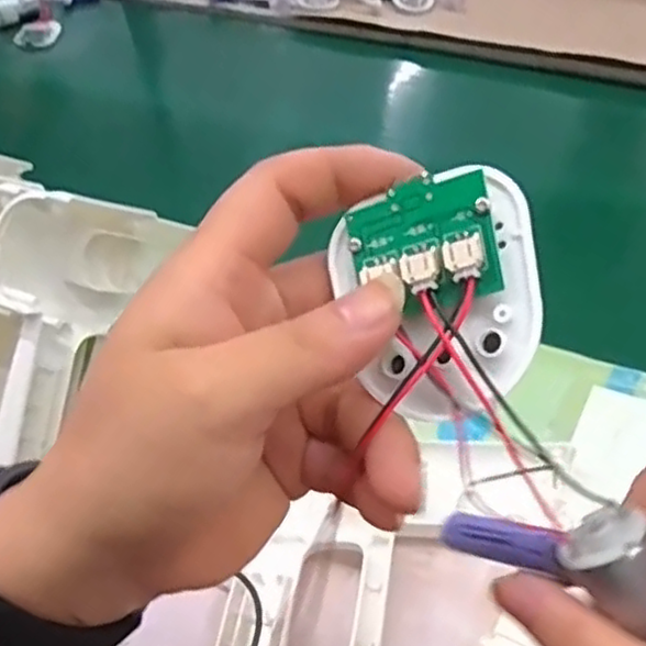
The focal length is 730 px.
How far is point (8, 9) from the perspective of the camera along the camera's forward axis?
1.019m

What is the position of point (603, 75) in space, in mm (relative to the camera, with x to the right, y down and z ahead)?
(294, -247, 838)

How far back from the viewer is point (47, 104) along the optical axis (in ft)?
5.028

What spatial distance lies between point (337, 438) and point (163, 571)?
0.189 ft

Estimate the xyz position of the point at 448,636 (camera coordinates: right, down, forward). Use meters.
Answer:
(0.071, 0.175, 0.383)

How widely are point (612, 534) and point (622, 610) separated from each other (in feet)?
0.068

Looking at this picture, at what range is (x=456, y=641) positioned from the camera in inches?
15.01

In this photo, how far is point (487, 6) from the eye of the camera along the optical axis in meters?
0.994

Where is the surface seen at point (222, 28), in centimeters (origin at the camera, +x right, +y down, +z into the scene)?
(-13.0, -36.8, 105.7)

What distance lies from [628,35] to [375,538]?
2.655 ft

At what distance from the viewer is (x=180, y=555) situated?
180 millimetres

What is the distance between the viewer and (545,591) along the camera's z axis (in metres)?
0.191

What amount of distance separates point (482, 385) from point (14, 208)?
0.303 metres

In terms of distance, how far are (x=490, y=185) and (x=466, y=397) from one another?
0.160 feet

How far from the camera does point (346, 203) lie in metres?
0.197

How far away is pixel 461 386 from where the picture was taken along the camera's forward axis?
17.8cm

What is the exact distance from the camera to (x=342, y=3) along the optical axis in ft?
3.161
